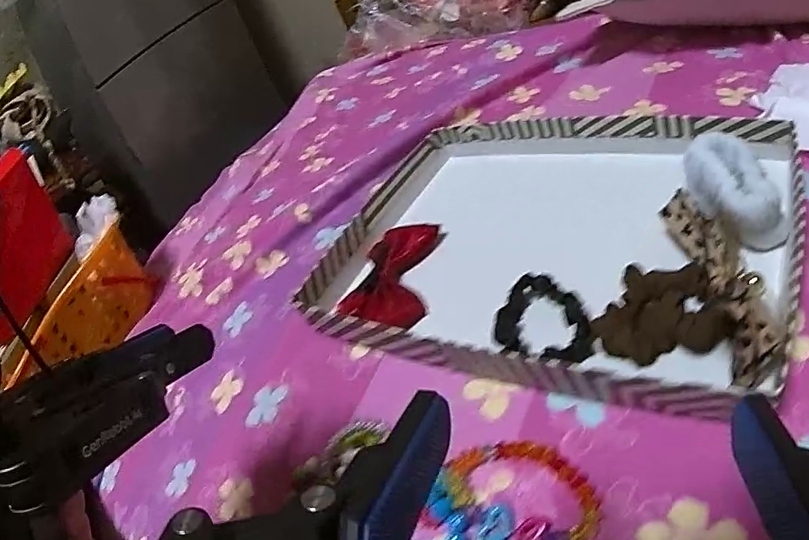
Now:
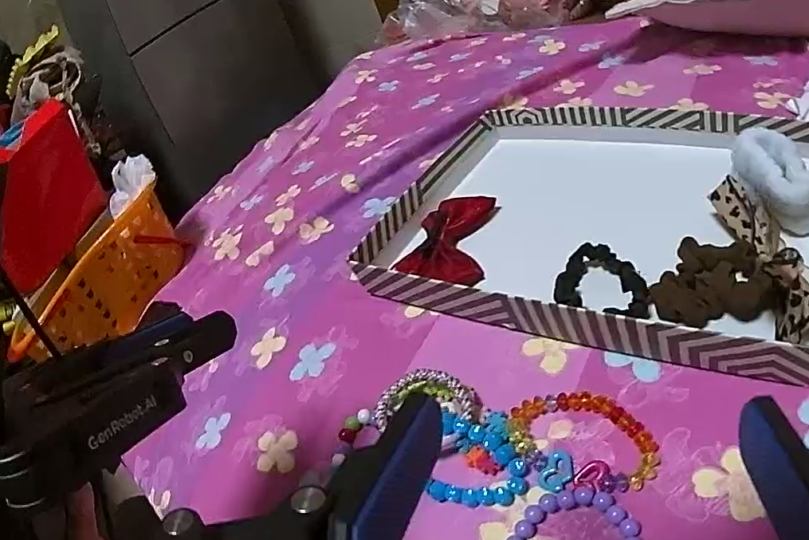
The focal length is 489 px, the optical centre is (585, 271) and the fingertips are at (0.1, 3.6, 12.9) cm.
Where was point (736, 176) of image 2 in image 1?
[689, 189]
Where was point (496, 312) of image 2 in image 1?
[434, 354]
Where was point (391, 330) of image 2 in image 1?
[338, 373]
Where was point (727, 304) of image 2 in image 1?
[676, 337]
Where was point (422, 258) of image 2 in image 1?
[365, 296]
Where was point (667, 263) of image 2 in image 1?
[612, 293]
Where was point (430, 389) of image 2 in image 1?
[368, 436]
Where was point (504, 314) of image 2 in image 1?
[441, 357]
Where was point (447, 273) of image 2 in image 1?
[387, 312]
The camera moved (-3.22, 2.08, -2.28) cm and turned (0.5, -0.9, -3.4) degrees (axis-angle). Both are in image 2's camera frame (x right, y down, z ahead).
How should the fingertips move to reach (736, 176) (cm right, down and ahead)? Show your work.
Match in image 1: (689, 189)
Lens distortion: too large to triangulate
Estimated depth ≈ 32.9 cm
Right of the camera ≈ 10.7 cm
Down from the camera ≈ -6.7 cm
From the fingertips = (right, down, depth) − fingertips = (10.7, -6.7, 32.9) − (0.1, 3.6, 12.9) = (10.6, -10.3, 20.0) cm
Between the fingers? no
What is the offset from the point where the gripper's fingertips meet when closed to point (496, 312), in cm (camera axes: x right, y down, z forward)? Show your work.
Match in image 1: (434, 354)
Lens distortion: too large to triangulate
Estimated depth ≈ 29.7 cm
Right of the camera = (x − centre x) × depth ÷ focal length = (496 − 585) × 29.7 ÷ 489 = -5.4 cm
Down from the camera = (y − centre y) × depth ÷ focal length = (312 − 271) × 29.7 ÷ 489 = 2.5 cm
From the fingertips = (right, down, depth) − fingertips = (-5.4, 2.5, 29.7) − (0.1, 3.6, 12.9) = (-5.5, -1.1, 16.8) cm
Between the fingers? no
